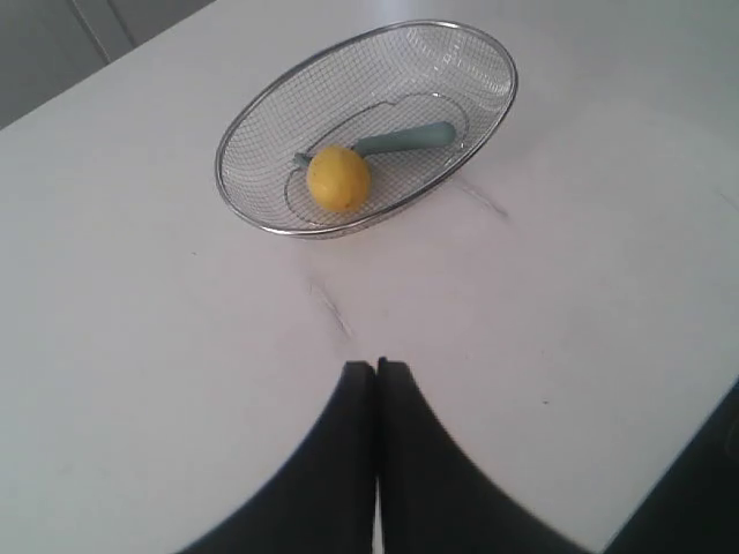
> What is the depth value of the lemon near [338, 178]? I need it in metres. Number only.
0.499
> Depth to point [430, 317], please. I need it in metres. Number only.
0.471
> Between point [422, 216] and point [290, 431], what's closest to the camera?
point [290, 431]
> Checking: how far is point [450, 247] from my camera right now? I need it in metres. Number only.
0.508
> please estimate depth for point [529, 257]
I need it in metres. Number only.
0.491
